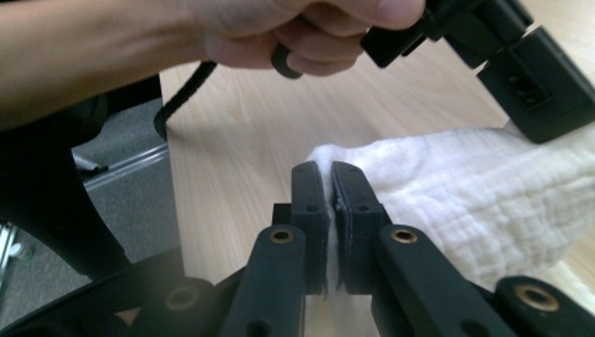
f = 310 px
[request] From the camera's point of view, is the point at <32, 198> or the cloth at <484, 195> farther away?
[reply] The point at <32, 198>.
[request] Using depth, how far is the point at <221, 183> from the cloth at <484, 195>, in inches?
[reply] About 7.3 inches.
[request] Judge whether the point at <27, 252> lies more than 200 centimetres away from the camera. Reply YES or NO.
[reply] NO.
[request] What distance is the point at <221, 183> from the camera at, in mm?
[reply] About 242 millimetres.
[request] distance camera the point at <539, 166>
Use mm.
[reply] About 108 millimetres.
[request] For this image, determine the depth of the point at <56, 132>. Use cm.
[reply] About 24.7 centimetres.
